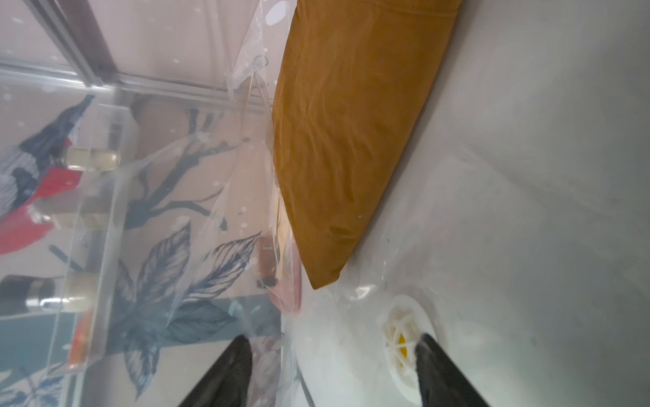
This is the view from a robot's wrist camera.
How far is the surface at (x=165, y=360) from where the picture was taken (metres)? 0.584 metres
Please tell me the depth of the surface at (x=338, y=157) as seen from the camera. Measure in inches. 8.3 inches
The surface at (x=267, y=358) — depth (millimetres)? 645 millimetres
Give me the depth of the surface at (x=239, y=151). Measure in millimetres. 714 millimetres
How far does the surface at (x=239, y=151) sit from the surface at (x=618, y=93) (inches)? 28.0 inches
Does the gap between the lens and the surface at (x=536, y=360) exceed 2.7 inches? Yes
